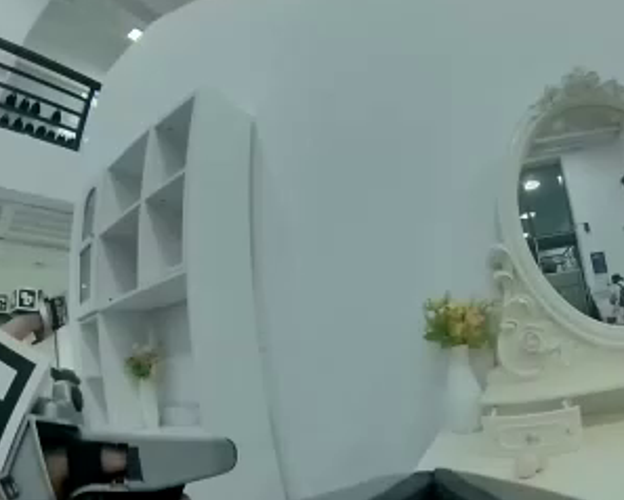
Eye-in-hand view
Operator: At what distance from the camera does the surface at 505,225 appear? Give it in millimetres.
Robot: Roughly 636 mm.
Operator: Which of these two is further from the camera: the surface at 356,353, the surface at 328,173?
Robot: The surface at 328,173.
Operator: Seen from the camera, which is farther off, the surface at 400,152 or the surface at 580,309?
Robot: The surface at 400,152.
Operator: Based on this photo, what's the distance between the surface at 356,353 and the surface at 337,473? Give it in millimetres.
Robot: Roughly 378 mm.
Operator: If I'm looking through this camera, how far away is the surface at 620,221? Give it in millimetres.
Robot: Roughly 516 mm.
